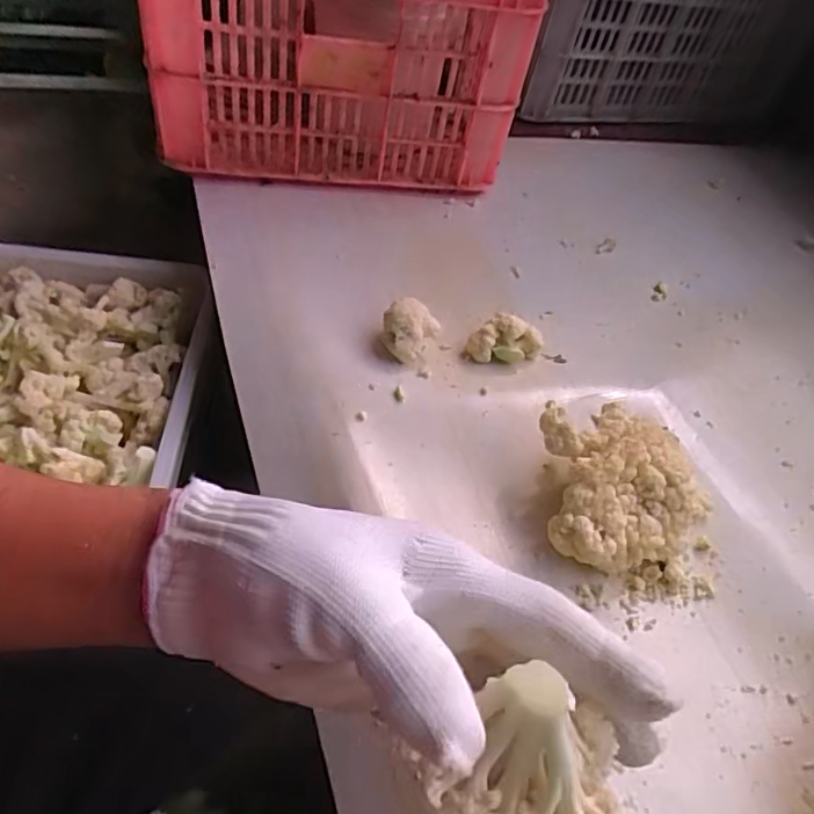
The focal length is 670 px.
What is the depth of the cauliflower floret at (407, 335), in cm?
59.3
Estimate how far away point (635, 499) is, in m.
0.47
